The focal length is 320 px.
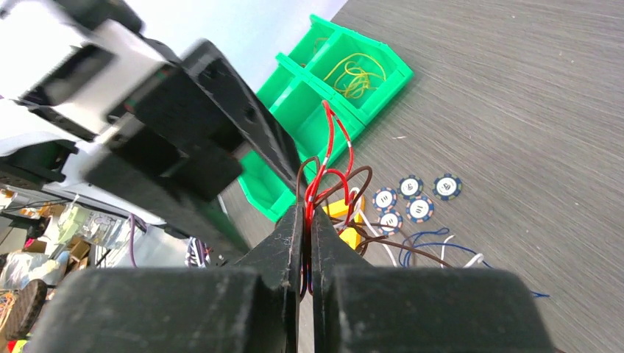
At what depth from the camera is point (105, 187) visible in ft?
0.575

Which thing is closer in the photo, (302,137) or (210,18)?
(302,137)

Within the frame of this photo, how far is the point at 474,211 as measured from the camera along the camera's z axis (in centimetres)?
41.7

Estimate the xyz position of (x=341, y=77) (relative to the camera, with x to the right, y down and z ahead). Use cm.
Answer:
(5.7, -21.1, 67.0)

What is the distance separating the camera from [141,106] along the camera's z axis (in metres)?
0.174

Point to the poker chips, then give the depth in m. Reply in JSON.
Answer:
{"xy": [421, 209], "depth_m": 0.460}

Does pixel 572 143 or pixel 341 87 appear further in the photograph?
pixel 341 87

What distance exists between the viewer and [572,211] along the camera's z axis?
35.3 centimetres

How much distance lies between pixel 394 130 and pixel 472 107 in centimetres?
12.5

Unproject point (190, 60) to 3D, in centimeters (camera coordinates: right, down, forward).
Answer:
(-6.8, -6.4, 17.4)

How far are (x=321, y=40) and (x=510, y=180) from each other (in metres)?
0.539

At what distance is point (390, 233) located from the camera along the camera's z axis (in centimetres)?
47.5

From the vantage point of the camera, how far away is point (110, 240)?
105.9 centimetres

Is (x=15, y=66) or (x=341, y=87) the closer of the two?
(x=15, y=66)

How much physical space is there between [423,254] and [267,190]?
1.180ft

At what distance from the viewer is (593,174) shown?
35.5 cm

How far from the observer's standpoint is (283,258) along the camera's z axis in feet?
0.282

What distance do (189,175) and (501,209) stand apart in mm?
371
